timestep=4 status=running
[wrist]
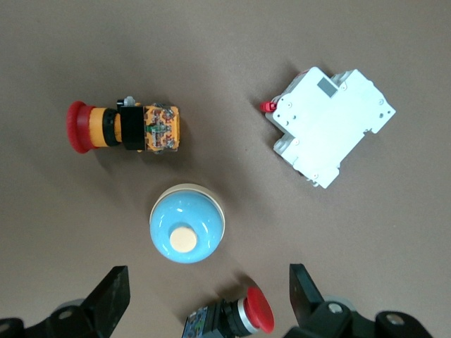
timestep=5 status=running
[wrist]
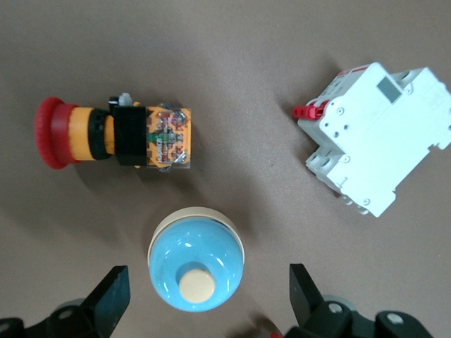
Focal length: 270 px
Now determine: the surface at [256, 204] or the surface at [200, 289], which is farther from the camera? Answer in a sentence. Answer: The surface at [256, 204] is further away.
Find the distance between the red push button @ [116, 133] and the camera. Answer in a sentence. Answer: I'd say 13.8 centimeters.
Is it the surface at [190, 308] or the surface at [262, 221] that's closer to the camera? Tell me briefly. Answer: Going with the surface at [190, 308].
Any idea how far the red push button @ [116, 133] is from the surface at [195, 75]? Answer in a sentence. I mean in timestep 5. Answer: I'd say 6.0 centimeters.
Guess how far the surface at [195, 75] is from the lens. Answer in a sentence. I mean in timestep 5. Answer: Its depth is about 16.5 centimeters.
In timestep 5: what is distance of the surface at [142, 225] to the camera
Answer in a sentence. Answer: The depth is 18.2 centimeters.
